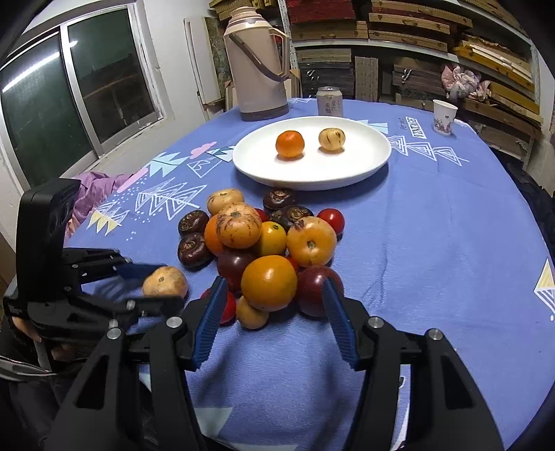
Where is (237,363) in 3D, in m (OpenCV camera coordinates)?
(-0.028, 0.101, 0.135)

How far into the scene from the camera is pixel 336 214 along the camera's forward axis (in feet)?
0.66

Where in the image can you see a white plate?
(364, 163)

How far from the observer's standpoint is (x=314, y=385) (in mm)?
115

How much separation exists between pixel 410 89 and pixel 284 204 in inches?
55.54

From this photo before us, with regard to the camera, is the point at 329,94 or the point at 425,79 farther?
the point at 425,79

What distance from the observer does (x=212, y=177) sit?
352 mm

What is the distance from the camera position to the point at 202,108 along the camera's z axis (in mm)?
1442

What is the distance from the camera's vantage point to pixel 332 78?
1.17 meters

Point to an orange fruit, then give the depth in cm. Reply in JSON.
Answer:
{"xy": [269, 283], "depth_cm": 13.0}

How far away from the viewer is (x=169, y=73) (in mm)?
1085

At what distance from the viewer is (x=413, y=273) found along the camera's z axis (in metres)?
0.16

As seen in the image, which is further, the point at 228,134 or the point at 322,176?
the point at 228,134

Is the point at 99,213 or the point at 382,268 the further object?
the point at 99,213

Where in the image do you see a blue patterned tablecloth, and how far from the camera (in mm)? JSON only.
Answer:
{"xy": [434, 222], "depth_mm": 201}

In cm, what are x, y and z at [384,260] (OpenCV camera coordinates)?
(10.4, 3.1, 18.2)

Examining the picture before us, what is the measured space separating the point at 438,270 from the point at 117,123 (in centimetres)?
166.3

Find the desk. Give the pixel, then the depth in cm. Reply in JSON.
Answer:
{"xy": [434, 243], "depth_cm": 18.1}

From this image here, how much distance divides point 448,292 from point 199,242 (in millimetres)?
252

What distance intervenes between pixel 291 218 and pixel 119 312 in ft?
0.59

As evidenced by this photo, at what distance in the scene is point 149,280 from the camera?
0.558 ft
